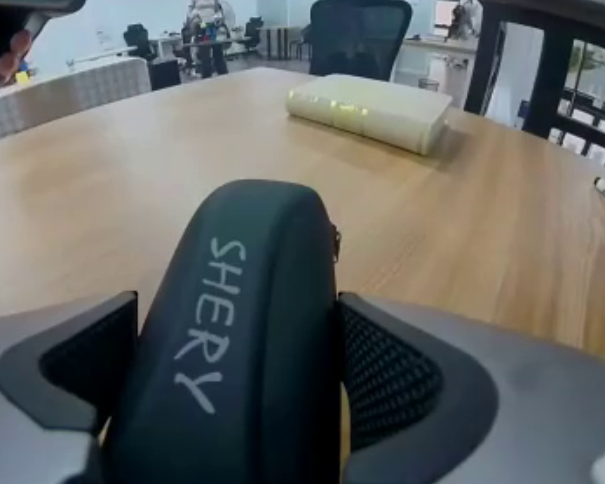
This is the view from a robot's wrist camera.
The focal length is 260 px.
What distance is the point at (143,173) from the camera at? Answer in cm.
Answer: Roughly 25.5 cm.
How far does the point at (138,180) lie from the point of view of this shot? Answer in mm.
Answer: Roughly 244 mm.
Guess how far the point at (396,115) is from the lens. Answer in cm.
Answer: Roughly 29.6 cm.
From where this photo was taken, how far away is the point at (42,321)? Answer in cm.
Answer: Roughly 6.0 cm.
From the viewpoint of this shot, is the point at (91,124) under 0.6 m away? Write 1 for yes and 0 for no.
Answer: 1
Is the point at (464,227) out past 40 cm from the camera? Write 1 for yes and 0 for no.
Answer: 0
